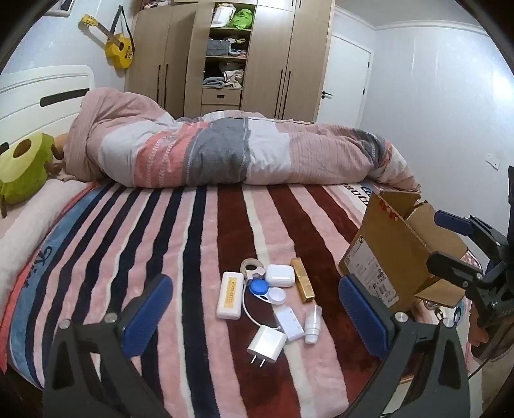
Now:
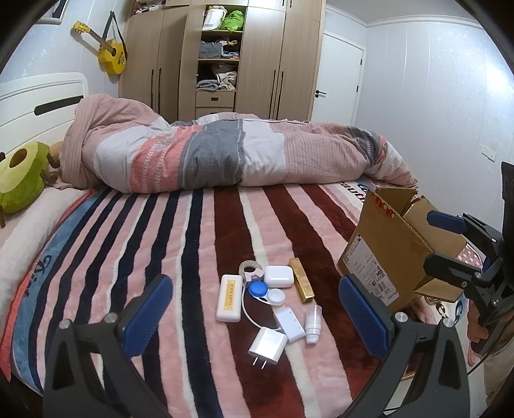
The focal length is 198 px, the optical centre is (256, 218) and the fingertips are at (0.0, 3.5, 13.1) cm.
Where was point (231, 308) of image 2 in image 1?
[232, 306]
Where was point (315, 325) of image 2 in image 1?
[315, 325]
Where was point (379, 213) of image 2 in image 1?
[382, 216]
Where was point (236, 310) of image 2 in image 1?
[236, 307]
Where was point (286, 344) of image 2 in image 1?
[285, 343]
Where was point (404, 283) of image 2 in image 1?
[404, 286]
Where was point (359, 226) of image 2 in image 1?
[362, 229]
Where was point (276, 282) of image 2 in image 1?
[277, 281]
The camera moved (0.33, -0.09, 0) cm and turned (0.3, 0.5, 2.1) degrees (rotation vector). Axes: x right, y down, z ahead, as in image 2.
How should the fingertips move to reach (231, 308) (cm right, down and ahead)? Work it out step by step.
Match in image 1: (232, 306)
Lens distortion: small
Corrected for the turn = (232, 306) rotated by (-0.3, -0.5, -2.1) degrees = (233, 308)
Shift in x = 233 - 231 = 2 px, too small to triangulate
Depth ≈ 26.6 cm
Right of the camera ≈ -3.6 cm
Down from the camera ≈ 13.3 cm
From the fingertips = (right, down, depth) - fingertips = (-3.6, 13.3, 26.6) - (0.0, 3.5, 13.1) = (-3.6, 9.8, 13.5) cm
Between the fingers? no
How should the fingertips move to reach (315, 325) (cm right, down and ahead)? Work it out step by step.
Match in image 1: (315, 325)
Lens distortion: too large to triangulate
Depth ≈ 24.8 cm
Right of the camera ≈ 8.6 cm
Down from the camera ≈ 15.7 cm
From the fingertips = (right, down, depth) - fingertips = (8.6, 15.7, 24.8) - (0.0, 3.5, 13.1) = (8.6, 12.2, 11.7) cm
Between the fingers? no
